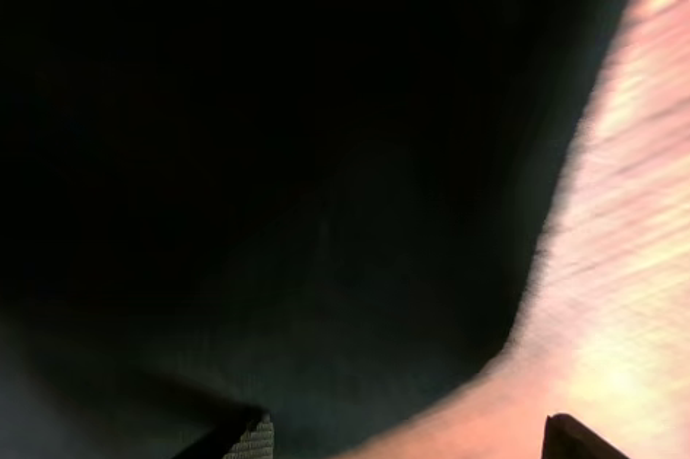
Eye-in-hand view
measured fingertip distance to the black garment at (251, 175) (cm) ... 5.8
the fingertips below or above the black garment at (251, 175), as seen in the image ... below
